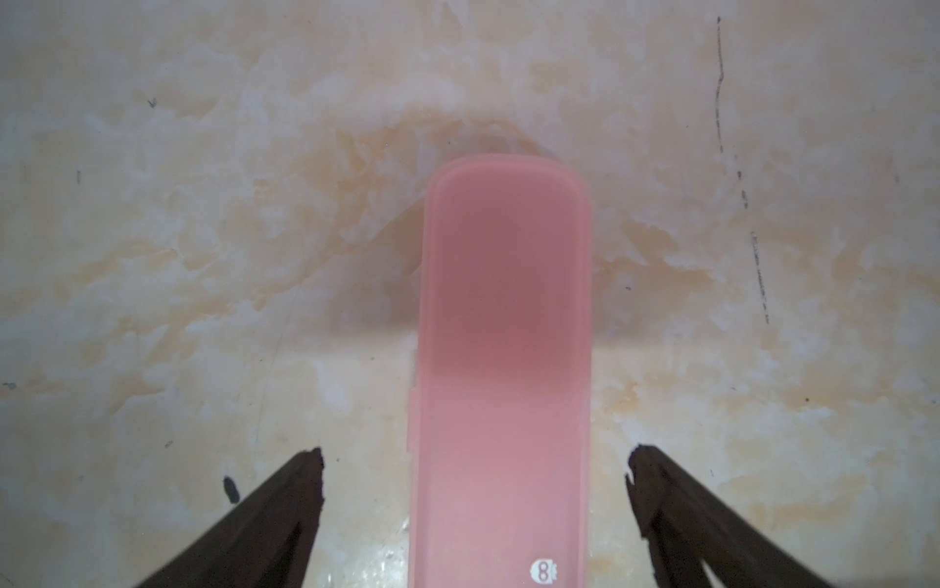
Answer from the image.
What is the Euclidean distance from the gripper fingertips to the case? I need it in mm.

around 64 mm

